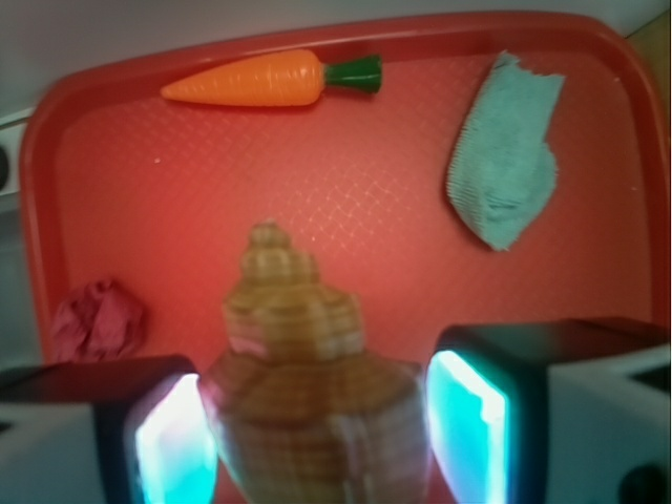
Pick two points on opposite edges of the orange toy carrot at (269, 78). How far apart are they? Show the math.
Actual size ≈ 12.2 cm
Endpoints: (164, 86), (380, 71)
Size in pixels = √((380 - 164)² + (86 - 71)²) = 217 px
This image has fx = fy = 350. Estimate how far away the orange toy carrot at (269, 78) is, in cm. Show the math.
Depth = focal length × actual size / size in pixels = 350 × 12.2 / 217 = 19.7 cm
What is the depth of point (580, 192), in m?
0.204
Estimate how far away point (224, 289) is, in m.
0.210
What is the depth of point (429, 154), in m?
0.204
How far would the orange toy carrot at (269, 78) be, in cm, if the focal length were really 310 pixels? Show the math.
Depth = focal length × actual size / size in pixels = 310 × 12.2 / 217 = 17.4 cm
